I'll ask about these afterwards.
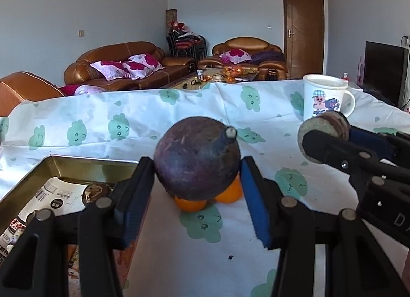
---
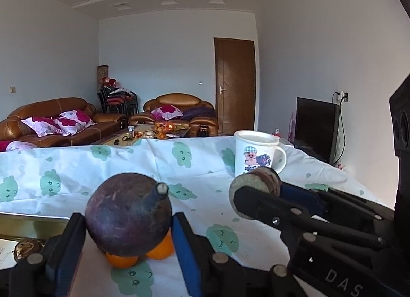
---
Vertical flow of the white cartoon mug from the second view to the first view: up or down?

Up.

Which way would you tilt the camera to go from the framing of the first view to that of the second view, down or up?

Up.

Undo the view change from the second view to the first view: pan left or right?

Right.

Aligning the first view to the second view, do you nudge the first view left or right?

Left.

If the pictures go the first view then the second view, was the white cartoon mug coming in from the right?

Yes.

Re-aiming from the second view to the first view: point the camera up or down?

Down.

